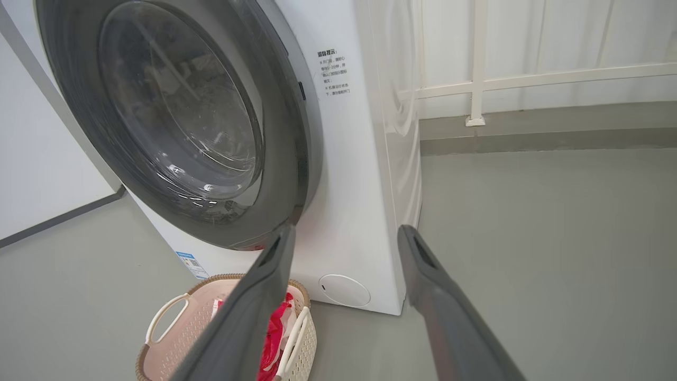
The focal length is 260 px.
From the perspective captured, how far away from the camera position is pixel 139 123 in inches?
17.84

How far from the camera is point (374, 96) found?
299 millimetres

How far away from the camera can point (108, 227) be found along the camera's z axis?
1222mm

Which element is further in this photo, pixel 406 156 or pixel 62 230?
pixel 62 230

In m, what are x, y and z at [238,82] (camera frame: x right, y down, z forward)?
(-0.110, -0.145, 0.285)

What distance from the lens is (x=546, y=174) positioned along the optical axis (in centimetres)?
80.4

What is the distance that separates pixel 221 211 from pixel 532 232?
70.4cm

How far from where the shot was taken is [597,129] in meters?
0.84

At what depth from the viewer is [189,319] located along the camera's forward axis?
51.9 centimetres

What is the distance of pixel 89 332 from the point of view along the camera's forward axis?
2.271 feet

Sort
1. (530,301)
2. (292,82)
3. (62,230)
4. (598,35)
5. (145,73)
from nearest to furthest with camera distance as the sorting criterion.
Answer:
(292,82)
(145,73)
(530,301)
(598,35)
(62,230)

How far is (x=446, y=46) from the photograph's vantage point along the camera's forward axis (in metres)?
1.00

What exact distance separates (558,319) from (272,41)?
61.7cm

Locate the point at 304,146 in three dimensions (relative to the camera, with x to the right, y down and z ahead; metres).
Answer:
(-0.039, -0.076, 0.296)

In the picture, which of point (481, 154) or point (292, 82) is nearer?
point (292, 82)

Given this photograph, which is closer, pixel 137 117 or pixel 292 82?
pixel 292 82

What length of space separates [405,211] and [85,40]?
0.57 meters

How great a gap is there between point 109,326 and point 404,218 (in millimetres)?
837

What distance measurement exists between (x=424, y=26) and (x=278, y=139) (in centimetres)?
101.9

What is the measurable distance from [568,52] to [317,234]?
3.773 feet

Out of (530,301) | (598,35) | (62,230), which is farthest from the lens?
(62,230)

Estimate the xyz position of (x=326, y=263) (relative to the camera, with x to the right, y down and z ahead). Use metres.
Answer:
(-0.023, 0.092, 0.475)

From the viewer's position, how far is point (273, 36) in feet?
0.81
